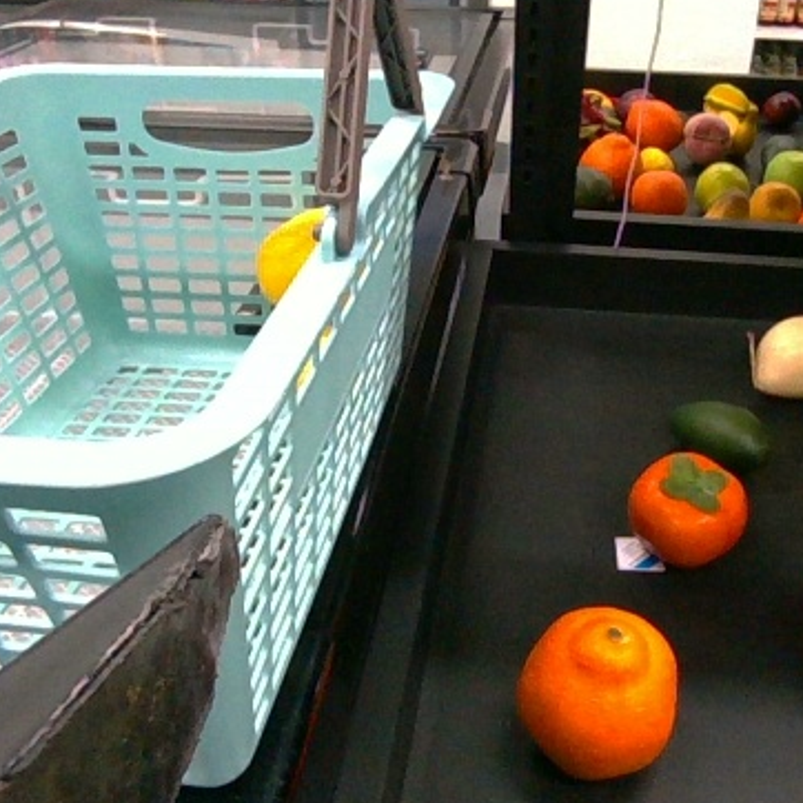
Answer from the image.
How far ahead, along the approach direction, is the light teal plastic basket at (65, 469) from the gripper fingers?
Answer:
8.3 cm.
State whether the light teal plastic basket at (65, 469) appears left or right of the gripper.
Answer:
Left.
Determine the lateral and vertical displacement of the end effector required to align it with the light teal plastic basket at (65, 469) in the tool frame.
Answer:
Left 10.9 cm and down 5.0 cm.
